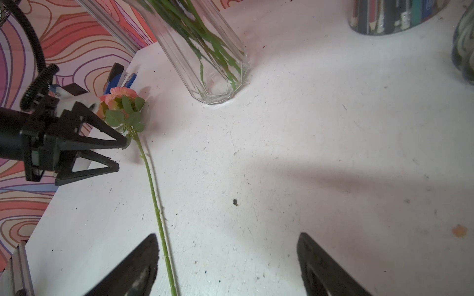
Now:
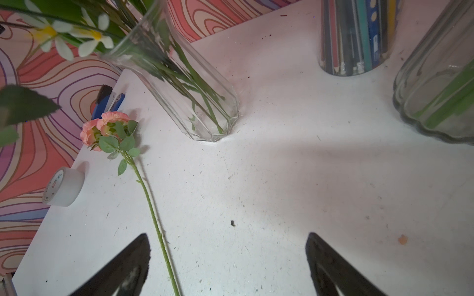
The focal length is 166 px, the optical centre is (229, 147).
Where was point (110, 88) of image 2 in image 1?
[122, 67]
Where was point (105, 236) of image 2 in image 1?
[106, 210]
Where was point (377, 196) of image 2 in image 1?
[423, 175]
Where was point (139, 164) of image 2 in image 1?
[143, 140]
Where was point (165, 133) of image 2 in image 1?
[171, 110]
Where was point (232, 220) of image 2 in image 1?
[234, 199]
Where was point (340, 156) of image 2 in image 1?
[372, 128]
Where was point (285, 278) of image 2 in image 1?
[293, 267]
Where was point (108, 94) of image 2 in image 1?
[120, 72]
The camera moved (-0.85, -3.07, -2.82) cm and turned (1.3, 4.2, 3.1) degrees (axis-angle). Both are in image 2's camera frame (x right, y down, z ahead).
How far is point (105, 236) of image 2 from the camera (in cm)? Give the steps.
In image 1: (106, 210)
Lens distortion: small, but non-square pixels can throw off triangulation
Depth by eye ≈ 33.8 cm
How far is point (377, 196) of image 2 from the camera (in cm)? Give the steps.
In image 1: (423, 175)
Lens distortion: small
Without the rotation = (423, 175) rotated by (-1.3, -4.2, -3.1) degrees = (398, 167)
Parallax in y = 167 - 196 = -29 px
Pixels from centre = 167 - 147 = 20 px
Depth = (focal length * move down - pixels from centre * move ahead) / parallax = (166 * (-3.07) - 20 * (-2.82)) / (-29) = (-509.62 - (-56.4)) / (-29) = -453.22 / (-29) = 15.6 cm
